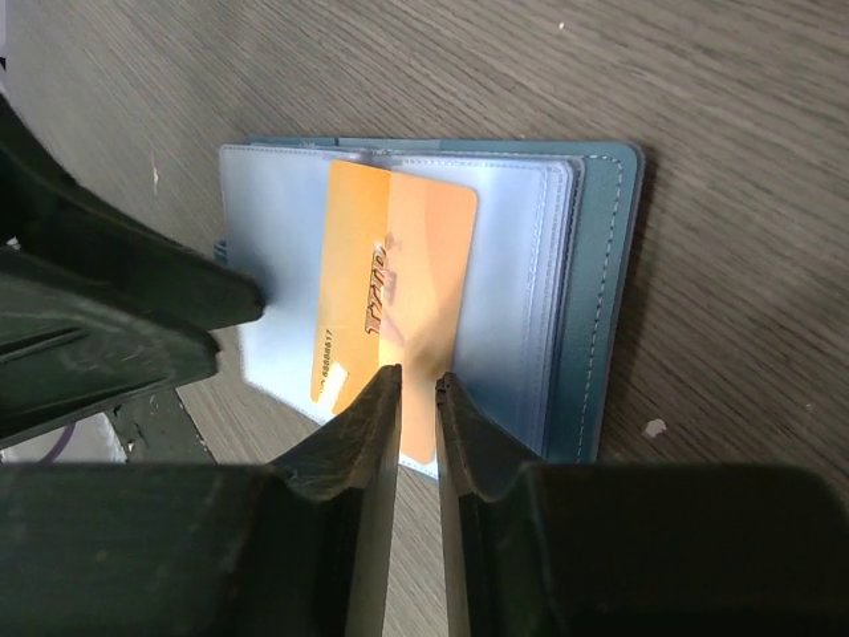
If the arm picks up the blue wallet at pixel (x=555, y=199) and sets it down on the orange-tan card at pixel (x=395, y=228), is its sideways motion in the image leftward? -> yes
If this photo were printed on thin paper and held up to a light, would the orange-tan card at pixel (x=395, y=228) look to the right or left of the blue wallet at pixel (x=555, y=199) when seen from the front? -> left
